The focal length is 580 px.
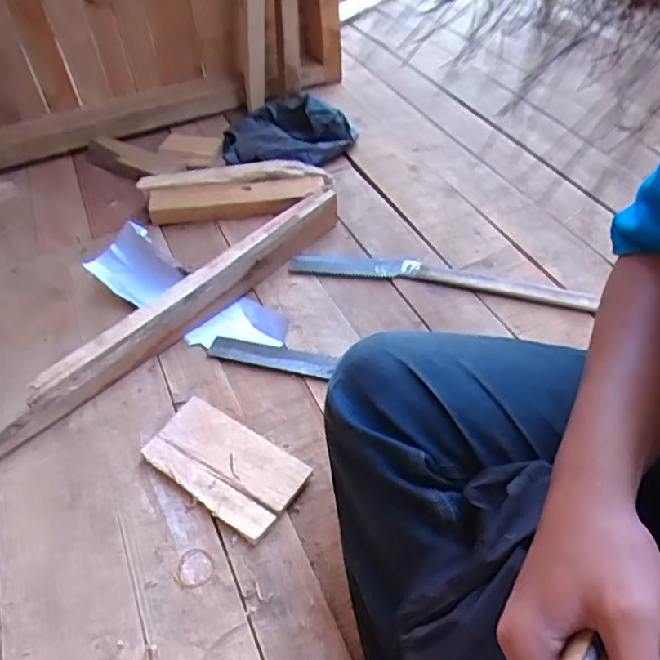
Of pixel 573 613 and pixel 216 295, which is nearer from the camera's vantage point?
pixel 573 613

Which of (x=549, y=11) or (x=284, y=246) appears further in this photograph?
(x=549, y=11)

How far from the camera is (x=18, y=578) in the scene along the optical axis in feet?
1.911

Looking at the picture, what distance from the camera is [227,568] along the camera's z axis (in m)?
0.571

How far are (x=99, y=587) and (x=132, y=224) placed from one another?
19.12 inches

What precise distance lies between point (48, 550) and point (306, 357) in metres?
0.361

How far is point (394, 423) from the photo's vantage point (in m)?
0.448

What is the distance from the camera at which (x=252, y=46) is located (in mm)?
1091

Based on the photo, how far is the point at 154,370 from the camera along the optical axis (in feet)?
2.496

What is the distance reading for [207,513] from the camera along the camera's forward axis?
23.85 inches

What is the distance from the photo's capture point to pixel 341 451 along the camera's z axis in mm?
476

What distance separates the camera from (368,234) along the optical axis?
92.8cm

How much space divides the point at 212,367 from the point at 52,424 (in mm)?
204

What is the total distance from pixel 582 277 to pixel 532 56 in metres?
0.883

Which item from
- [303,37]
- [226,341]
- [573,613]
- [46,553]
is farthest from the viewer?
[303,37]

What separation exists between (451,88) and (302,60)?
37.9 centimetres

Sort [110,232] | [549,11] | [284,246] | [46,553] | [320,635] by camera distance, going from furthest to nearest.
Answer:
[549,11]
[110,232]
[284,246]
[46,553]
[320,635]

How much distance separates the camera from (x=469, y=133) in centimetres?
114.0

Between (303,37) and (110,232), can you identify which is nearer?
(110,232)

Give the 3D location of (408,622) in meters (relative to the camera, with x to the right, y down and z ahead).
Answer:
(0.052, 0.196, 0.387)

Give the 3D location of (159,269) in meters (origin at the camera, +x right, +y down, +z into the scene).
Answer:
(-0.252, -0.089, 0.854)

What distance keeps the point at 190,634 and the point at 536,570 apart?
0.379 metres

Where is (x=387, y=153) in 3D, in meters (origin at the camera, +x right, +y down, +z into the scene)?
(0.111, -0.339, 1.111)
